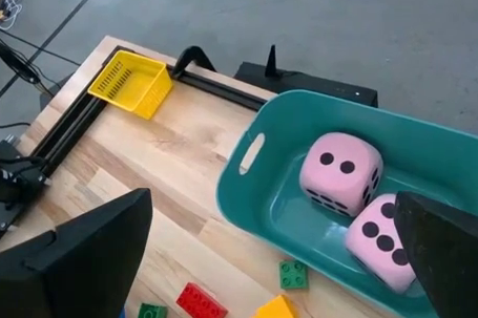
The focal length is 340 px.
Q: What left/right and up/down correction puts the small yellow block dead ahead of the jaws? (in cm) No need to be exact. Number only. Use signs: + is left and up.
A: -3, -27
Q: Exercise: find the lateral displacement from the fingertips to the pink die at [341, 169]. (in cm) No need to be exact. Number only. Positive means left.
A: -11
Q: Would the gripper still be short of the small yellow block after advancing 10 centimetres in the direction it points?
A: Yes
Q: Should the hand be moved left or right to match up with the teal tub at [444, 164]?
A: right
Q: In the approach direction, what's the distance between the fingertips and the teal tub? (in cm) No need to be exact. Number only.
A: 26
